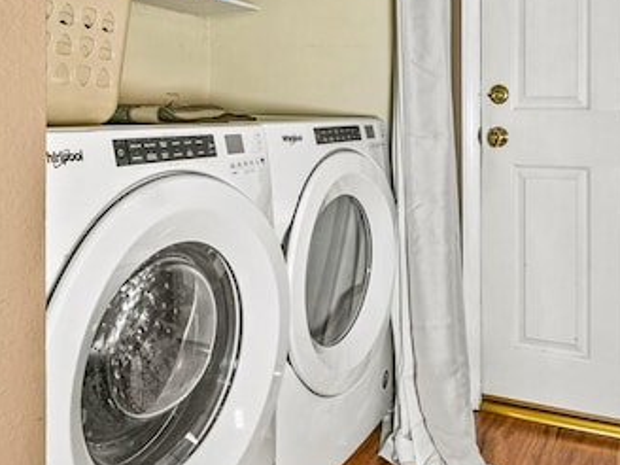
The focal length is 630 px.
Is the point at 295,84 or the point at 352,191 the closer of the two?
the point at 352,191

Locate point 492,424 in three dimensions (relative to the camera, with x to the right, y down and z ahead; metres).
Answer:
(0.61, 0.63, 2.12)

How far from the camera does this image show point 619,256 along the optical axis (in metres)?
1.91

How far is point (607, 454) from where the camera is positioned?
1.89m

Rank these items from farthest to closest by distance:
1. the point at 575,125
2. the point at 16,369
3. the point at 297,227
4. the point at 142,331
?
1. the point at 575,125
2. the point at 297,227
3. the point at 142,331
4. the point at 16,369

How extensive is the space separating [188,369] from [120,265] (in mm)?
375

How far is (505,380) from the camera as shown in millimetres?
2157

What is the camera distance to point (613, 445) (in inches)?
76.1

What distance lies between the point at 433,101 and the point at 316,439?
1002mm

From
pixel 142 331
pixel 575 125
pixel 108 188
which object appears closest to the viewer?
pixel 108 188

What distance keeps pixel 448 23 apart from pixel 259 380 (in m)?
1.17

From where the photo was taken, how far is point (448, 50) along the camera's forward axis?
185 cm

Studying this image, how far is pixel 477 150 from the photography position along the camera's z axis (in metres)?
2.07

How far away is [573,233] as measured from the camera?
197 cm

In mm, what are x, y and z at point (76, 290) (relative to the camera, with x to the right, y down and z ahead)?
(-336, 79, 988)

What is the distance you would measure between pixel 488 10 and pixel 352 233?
879mm

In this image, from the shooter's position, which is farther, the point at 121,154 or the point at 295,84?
the point at 295,84

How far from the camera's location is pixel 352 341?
5.96ft

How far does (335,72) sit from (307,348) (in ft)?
3.35

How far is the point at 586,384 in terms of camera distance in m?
2.02

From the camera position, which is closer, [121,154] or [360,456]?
[121,154]

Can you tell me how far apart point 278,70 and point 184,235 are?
50.0 inches

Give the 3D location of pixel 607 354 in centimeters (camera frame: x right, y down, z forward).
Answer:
(95, 39, 197)
